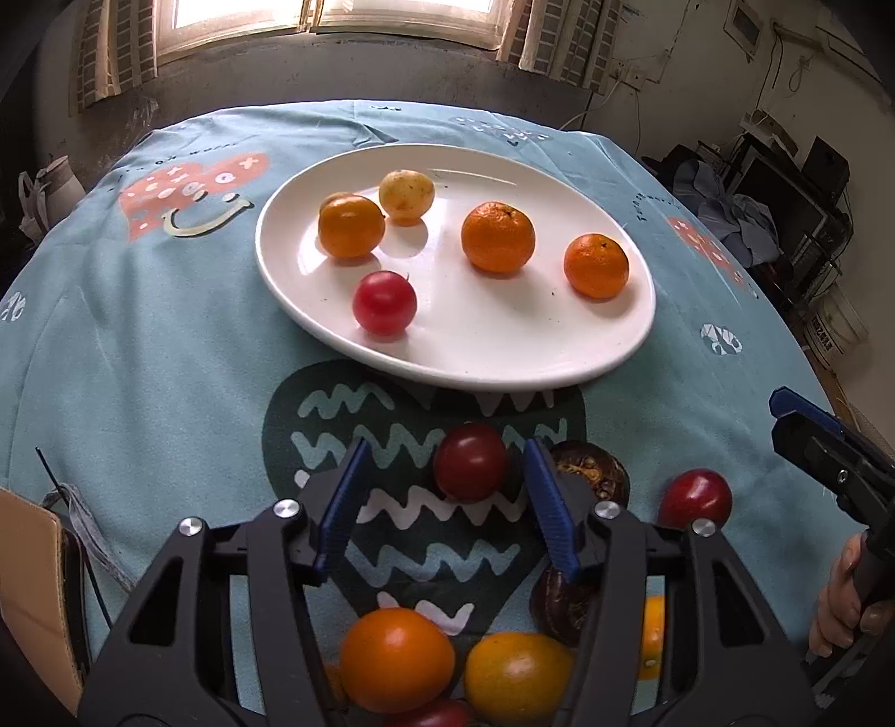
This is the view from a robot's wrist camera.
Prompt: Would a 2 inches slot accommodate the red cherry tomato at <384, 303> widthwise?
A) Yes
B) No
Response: A

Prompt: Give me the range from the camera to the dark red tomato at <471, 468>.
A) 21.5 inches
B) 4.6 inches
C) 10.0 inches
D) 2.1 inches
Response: B

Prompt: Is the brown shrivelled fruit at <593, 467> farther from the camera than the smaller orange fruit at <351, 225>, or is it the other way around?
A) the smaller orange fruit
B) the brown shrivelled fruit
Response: A

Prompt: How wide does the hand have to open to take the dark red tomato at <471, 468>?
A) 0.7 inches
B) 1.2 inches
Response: B

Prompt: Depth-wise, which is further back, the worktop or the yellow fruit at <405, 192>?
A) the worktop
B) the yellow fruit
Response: B

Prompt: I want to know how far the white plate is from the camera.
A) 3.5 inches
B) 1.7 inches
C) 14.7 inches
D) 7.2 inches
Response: D

